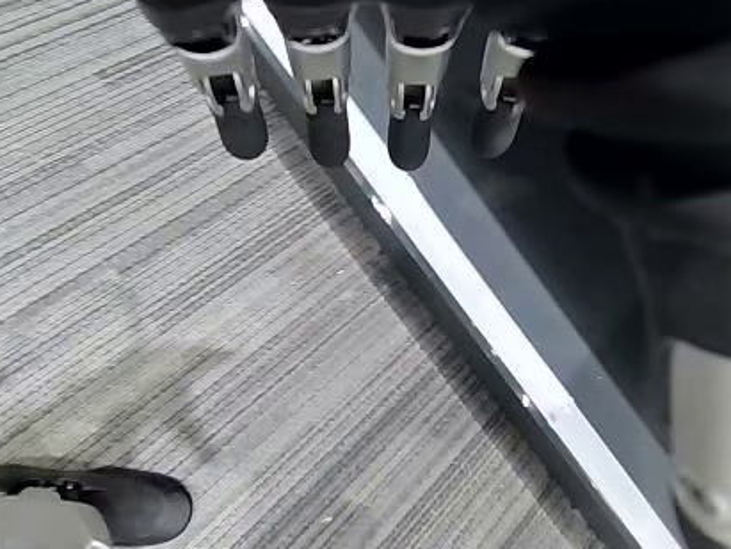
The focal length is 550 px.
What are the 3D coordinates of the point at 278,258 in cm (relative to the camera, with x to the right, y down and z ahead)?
(-10.0, -1.8, 65.3)

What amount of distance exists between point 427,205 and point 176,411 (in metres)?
0.33

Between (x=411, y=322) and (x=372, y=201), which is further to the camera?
(x=411, y=322)

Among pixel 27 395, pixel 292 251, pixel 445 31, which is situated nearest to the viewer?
pixel 445 31

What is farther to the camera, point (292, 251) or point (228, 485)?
point (292, 251)

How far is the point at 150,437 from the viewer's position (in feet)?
1.85

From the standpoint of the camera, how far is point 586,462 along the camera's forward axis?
573 mm

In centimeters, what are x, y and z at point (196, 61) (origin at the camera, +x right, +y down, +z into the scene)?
(-3.8, -4.8, 13.0)

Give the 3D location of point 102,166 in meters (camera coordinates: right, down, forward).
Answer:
(-0.275, -0.114, 0.608)

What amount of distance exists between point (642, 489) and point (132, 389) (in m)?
0.55

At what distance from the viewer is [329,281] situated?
671 millimetres

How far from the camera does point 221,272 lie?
0.63 m

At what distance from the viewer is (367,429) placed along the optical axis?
0.65 meters

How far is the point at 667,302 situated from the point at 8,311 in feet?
2.00

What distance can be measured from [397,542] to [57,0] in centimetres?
70.6

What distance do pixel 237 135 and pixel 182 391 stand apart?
0.47 meters

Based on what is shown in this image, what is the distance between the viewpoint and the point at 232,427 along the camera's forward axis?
1.943 ft

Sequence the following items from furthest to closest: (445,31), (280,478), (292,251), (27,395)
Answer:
(292,251), (280,478), (27,395), (445,31)

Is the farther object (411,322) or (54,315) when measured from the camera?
(411,322)

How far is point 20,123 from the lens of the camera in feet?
1.94

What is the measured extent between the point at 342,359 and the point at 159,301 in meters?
0.21

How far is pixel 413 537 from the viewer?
0.64m

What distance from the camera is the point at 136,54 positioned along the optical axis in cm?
64.9
